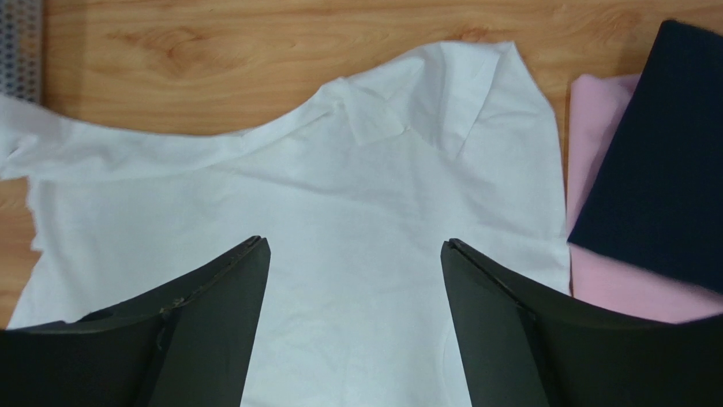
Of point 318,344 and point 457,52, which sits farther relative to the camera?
point 318,344

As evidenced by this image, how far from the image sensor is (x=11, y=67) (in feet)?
1.308

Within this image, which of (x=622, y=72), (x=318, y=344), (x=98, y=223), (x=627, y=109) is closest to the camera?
(x=627, y=109)

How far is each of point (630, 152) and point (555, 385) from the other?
27.8 cm

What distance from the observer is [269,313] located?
1.291ft

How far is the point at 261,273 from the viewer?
0.474 ft

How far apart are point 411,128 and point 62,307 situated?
47.8 centimetres

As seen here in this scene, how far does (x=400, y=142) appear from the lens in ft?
1.159

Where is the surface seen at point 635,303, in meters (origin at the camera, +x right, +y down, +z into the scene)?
(0.215, 0.078, 0.294)

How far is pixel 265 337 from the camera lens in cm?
39.6

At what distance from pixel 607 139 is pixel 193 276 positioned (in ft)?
1.054

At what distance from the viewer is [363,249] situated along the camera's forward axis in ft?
1.204

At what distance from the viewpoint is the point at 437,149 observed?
0.346 m

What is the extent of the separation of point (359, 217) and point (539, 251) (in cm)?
16.6

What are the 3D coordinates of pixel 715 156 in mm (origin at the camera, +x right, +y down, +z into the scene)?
(246, -33, 261)

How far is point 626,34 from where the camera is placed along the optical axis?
0.308 meters

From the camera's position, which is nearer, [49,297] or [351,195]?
[351,195]

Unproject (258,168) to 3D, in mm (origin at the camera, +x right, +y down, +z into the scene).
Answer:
(-108, -37, 386)

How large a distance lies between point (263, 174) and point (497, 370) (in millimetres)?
331

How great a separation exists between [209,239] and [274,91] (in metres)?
0.174

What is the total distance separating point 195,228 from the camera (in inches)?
16.00

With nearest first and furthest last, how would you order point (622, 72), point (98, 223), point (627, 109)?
1. point (627, 109)
2. point (622, 72)
3. point (98, 223)

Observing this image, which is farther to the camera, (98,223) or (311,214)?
(98,223)
